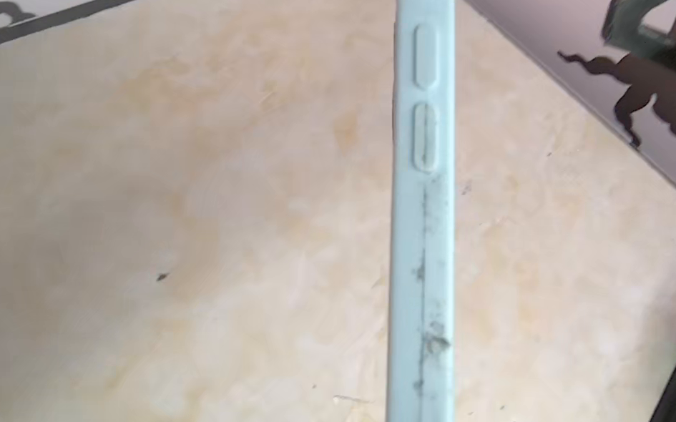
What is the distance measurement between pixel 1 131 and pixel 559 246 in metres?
0.57

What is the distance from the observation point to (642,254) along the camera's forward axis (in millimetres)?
540

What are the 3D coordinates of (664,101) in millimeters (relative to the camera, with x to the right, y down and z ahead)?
(475, -150, 643)

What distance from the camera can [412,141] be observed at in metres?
0.08

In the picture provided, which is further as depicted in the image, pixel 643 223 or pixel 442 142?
pixel 643 223

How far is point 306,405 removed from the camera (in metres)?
0.40

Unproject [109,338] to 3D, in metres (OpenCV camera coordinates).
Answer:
(-0.177, 0.096, 0.408)

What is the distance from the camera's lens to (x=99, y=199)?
470 millimetres

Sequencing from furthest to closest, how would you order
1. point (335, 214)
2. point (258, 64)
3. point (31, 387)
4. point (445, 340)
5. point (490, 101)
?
point (490, 101) > point (258, 64) > point (335, 214) > point (31, 387) > point (445, 340)

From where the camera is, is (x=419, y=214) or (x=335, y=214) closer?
(x=419, y=214)

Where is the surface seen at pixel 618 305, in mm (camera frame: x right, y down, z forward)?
(319, 100, 498)

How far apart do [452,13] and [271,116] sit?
477 millimetres

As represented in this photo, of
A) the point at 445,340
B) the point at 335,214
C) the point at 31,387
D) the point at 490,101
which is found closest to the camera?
the point at 445,340

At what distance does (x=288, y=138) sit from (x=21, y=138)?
9.42 inches

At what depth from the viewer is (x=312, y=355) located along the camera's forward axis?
16.64 inches

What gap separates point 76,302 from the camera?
1.379ft

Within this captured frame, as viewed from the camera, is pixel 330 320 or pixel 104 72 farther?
pixel 104 72

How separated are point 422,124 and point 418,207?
0.55 inches

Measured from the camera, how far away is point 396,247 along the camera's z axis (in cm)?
8.0

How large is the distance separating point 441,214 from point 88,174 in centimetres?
46.8

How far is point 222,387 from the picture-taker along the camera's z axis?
40.0 centimetres

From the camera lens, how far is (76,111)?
20.25 inches

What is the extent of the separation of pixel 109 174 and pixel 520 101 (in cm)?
50.2
